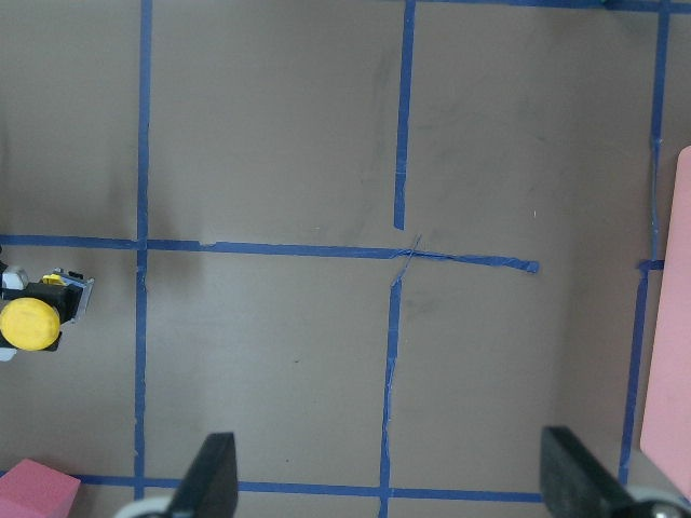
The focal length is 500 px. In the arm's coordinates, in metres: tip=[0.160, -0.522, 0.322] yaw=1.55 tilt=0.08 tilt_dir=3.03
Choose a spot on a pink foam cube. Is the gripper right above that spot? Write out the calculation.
Pink foam cube: pixel (35, 491)
Going straight down, the gripper lands at: (361, 314)
Gap right in the picture ≈ -0.303 m
Gap up in the picture ≈ -0.152 m
Picture right, in the arm's axes = (cos(yaw), sin(yaw)) = (cos(1.55), sin(1.55)) = (0.021, 1.000)
Picture up, in the arm's axes = (-sin(yaw), cos(yaw)) = (-1.000, 0.021)
Move = gap right · picture right + gap up · picture up = -0.303 · (0.021, 1.000) + (-0.152) · (-1.000, 0.021) = (0.146, -0.306) m
Goal = tip + move = (0.160, -0.522) + (0.146, -0.306) = (0.306, -0.828) m
Distance to move = √(0.146² + (-0.306)²) = 0.339 m
Lined up (within 0.02 m)? 0.339 ≥ 0.02, so no
